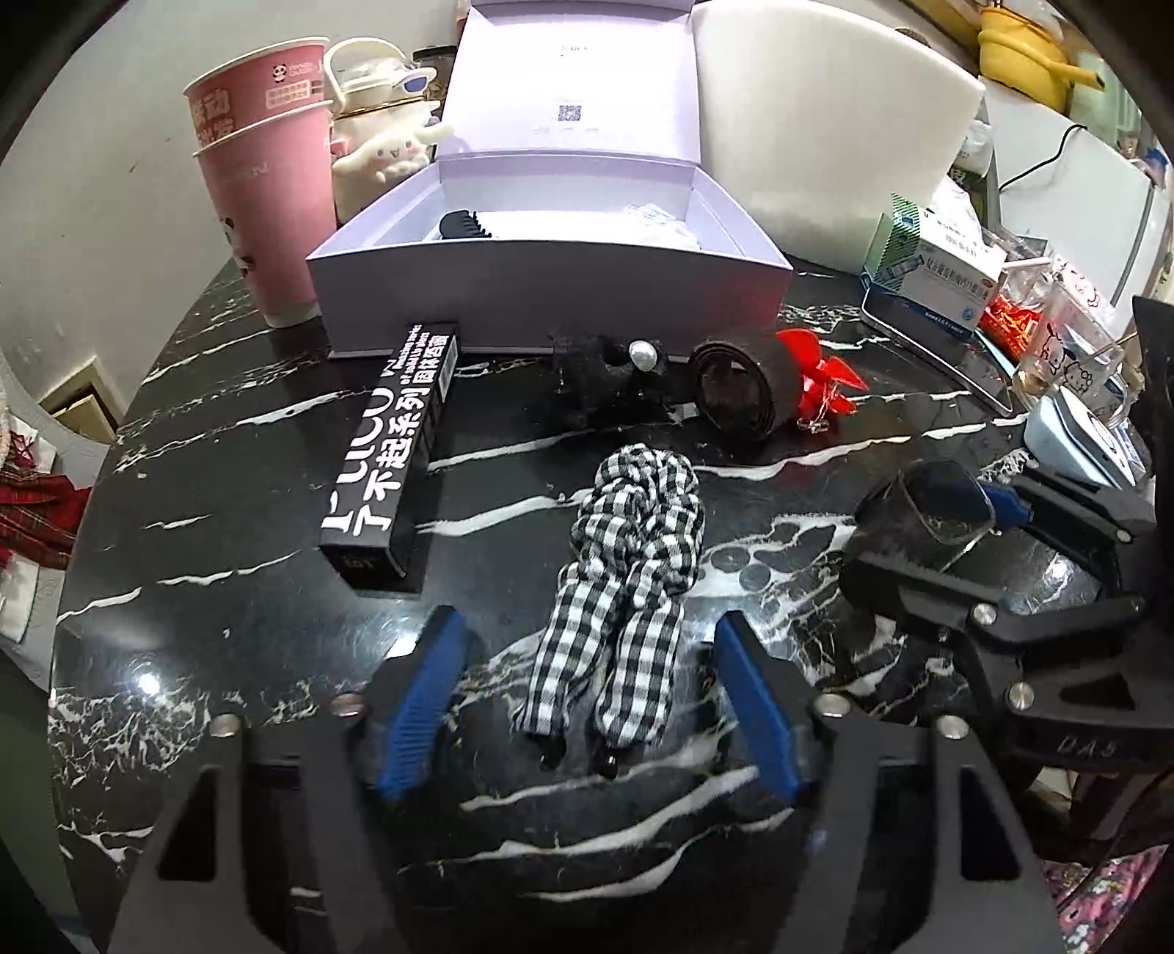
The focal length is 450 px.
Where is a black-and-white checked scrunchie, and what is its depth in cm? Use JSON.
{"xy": [637, 531], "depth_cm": 12.0}
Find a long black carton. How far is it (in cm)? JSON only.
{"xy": [368, 528], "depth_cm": 12.2}
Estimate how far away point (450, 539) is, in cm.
14.4
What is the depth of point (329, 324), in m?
0.18
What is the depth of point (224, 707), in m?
0.10
